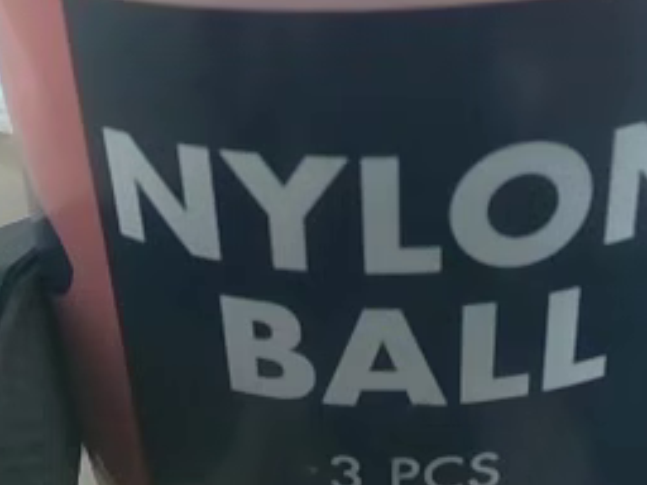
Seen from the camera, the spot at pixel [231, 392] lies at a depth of 7 centimetres.
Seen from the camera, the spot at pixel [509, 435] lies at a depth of 7 centimetres.
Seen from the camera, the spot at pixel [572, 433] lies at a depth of 7 centimetres.
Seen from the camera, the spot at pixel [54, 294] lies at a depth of 7 centimetres.
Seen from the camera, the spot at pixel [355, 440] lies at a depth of 7 centimetres.
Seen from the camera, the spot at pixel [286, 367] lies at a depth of 6 centimetres.
